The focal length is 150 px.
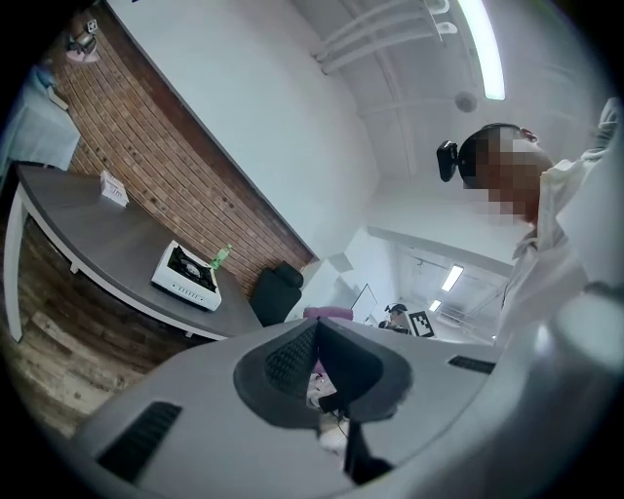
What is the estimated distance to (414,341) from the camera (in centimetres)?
6.1

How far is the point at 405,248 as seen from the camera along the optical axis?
3.078m

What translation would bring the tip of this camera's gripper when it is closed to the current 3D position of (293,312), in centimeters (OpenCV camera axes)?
(-24.6, 69.2, 146.7)

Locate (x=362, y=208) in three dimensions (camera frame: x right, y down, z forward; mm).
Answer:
(669, -549, 1995)

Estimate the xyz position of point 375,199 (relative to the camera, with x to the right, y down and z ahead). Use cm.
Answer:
(89.7, -70.2, 202.6)

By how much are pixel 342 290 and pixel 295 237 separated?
3.971ft

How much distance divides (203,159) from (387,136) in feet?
6.862

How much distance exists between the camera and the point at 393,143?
1.600 metres

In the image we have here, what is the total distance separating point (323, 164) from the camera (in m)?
1.371

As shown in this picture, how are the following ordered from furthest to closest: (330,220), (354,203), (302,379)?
(354,203)
(330,220)
(302,379)

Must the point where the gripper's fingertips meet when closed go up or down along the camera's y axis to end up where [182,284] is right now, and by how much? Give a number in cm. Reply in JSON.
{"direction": "down", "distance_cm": 7.4}

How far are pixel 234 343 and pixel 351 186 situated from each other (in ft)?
6.307

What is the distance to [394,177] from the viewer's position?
202.6cm

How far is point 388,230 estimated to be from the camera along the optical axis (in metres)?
1.640

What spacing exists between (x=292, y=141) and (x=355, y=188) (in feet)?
3.313

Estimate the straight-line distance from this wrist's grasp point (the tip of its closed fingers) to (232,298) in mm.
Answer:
862

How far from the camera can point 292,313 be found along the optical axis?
1566mm

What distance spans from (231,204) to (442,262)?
151.50 inches

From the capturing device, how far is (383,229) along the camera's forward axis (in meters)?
1.680

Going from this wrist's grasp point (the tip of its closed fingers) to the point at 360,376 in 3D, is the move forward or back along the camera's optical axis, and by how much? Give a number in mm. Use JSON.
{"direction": "back", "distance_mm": 43}

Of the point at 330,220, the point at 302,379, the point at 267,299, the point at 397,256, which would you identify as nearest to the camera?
the point at 302,379

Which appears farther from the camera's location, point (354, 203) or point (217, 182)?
point (354, 203)

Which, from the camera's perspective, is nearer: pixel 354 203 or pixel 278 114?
pixel 278 114

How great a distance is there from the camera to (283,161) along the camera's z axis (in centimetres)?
110.3

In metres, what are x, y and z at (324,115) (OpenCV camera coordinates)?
(0.093, -1.331, 1.196)

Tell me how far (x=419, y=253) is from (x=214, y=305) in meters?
3.659
